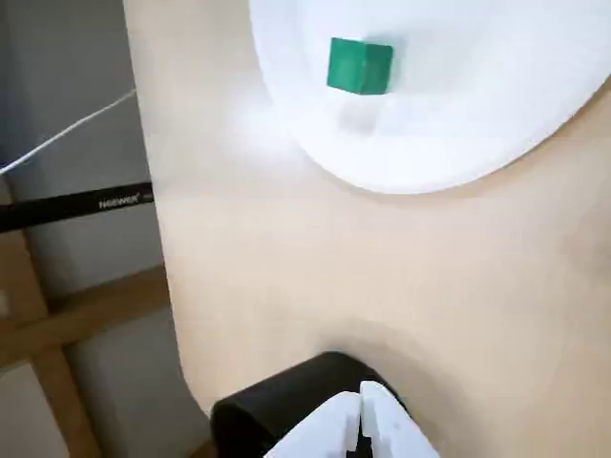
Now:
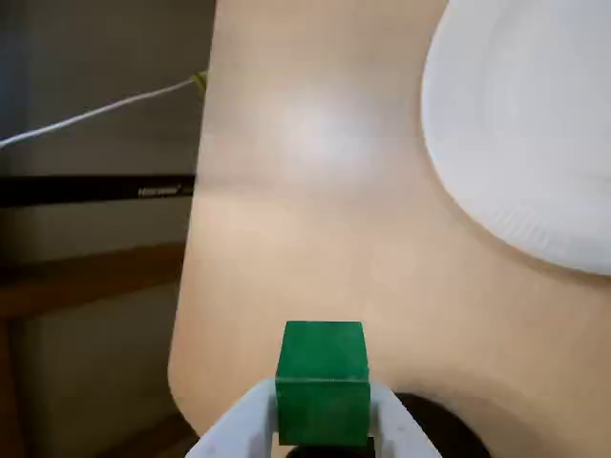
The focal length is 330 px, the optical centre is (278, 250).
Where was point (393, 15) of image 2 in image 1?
out of view
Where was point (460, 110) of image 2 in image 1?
[294, 48]
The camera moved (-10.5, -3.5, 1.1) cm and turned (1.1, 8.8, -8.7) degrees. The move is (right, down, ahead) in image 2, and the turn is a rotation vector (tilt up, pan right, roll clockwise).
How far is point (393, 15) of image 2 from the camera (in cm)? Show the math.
Same point in image 1: out of view, so can't triangulate
Depth by eye ≈ 19.5 cm
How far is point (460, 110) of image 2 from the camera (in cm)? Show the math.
Same point in image 1: (294, 48)
Lens distortion: small
With the camera's turn undone = (294, 48) rotated by (-1.1, -8.8, 8.7) degrees = (273, 58)
Disparity in x = 273 − 460 = -187 px
Pixels from centre = 273 − 278 = -5 px
Depth = (focal length × move right − pixels from centre × move ahead) ÷ disparity = (330 × (-10.5) − (-5) × 1.1) ÷ (-187) = (-3465 − (-5.5)) ÷ (-187) = -3459.5 ÷ (-187) = 18.5 cm
